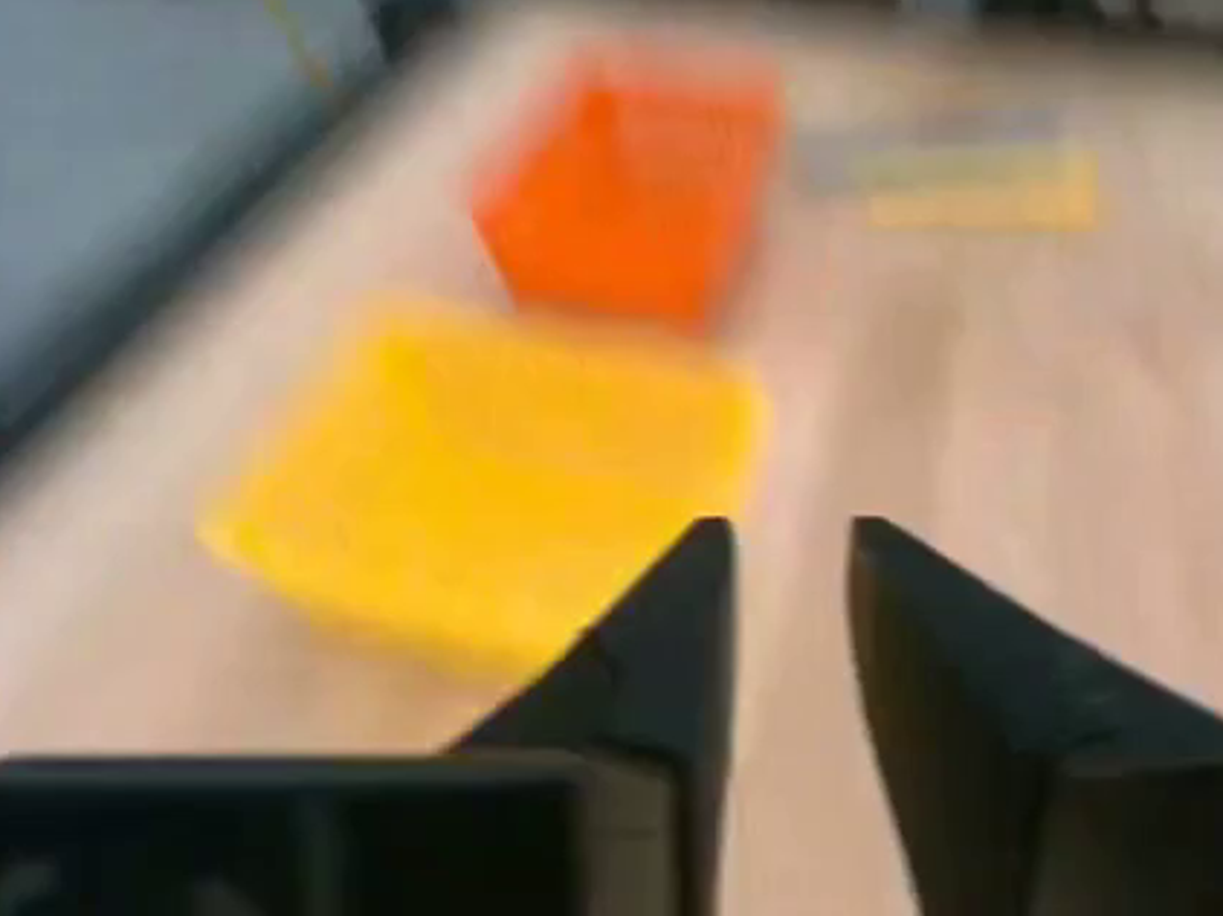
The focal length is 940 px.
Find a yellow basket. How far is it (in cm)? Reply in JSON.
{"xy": [502, 453], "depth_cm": 37.0}
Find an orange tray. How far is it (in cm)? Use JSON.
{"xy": [598, 247], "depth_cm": 39.8}
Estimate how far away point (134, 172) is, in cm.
202.4
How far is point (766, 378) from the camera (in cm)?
40.6
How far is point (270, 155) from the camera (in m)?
0.495
